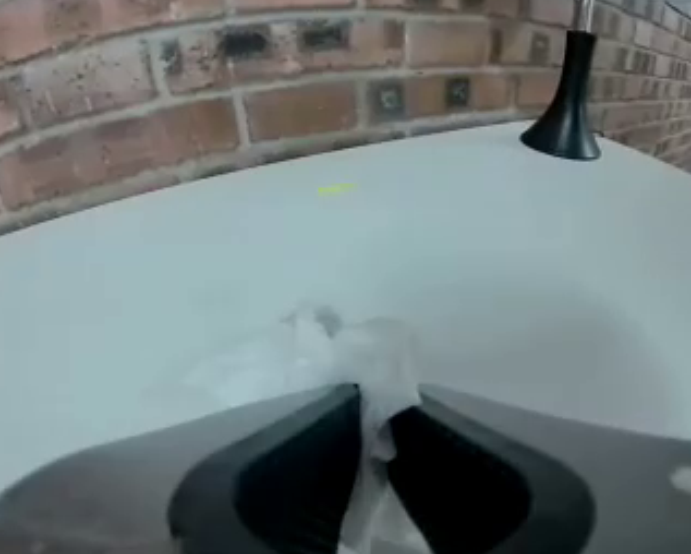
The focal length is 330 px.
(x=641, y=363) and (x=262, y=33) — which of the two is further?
(x=262, y=33)

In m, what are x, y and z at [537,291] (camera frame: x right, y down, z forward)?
(0.103, 0.010, 0.164)

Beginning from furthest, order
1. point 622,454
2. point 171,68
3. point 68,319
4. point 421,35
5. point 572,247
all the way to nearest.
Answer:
point 421,35 > point 171,68 > point 572,247 > point 68,319 > point 622,454

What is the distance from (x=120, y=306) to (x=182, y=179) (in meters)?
0.163

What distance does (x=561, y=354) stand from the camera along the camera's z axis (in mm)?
133

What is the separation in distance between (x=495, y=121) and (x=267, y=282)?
396mm

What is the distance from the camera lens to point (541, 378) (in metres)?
0.127

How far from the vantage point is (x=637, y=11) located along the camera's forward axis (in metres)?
0.375

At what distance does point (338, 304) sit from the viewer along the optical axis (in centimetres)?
16.8

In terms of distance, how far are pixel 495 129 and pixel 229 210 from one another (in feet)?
1.125

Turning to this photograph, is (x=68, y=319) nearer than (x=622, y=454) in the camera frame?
No

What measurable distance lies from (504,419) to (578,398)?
0.064m

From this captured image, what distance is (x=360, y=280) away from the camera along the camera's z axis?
0.590 feet

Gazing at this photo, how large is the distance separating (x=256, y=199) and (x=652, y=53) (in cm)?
91.0

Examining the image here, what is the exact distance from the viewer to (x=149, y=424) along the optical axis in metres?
0.126

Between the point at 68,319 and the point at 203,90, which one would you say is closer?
the point at 68,319

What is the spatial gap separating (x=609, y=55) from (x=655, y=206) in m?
0.440

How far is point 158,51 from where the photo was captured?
0.211 meters

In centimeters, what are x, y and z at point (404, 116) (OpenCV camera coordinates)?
(6.7, -18.1, 34.1)

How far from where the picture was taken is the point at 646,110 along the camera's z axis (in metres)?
0.571

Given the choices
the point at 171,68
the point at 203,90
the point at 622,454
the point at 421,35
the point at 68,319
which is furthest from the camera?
the point at 421,35

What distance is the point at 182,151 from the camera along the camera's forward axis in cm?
27.2

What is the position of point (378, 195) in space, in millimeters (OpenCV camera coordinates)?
(26, -64, 251)
